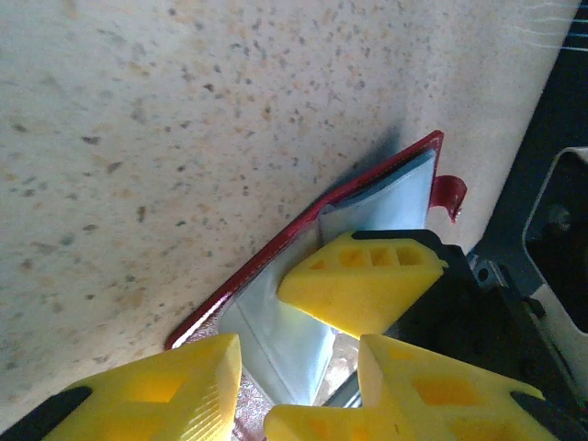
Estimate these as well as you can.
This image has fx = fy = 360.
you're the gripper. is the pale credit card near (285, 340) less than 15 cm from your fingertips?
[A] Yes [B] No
A
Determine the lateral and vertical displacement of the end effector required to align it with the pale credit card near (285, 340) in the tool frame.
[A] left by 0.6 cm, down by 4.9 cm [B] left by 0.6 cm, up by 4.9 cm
A
